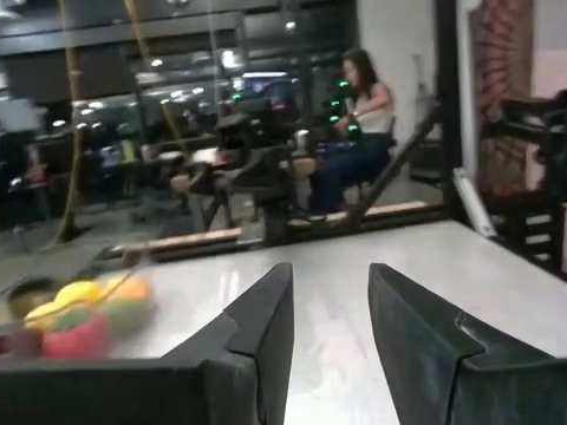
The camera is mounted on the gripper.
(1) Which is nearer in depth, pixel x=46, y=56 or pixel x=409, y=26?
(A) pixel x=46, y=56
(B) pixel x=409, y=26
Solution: A
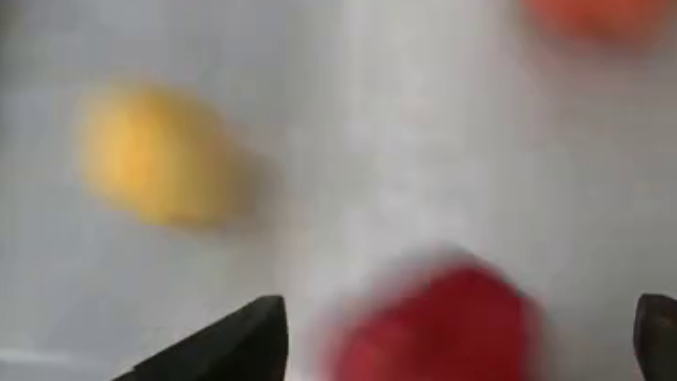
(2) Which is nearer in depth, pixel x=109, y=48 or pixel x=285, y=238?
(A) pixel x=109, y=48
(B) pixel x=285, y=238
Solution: B
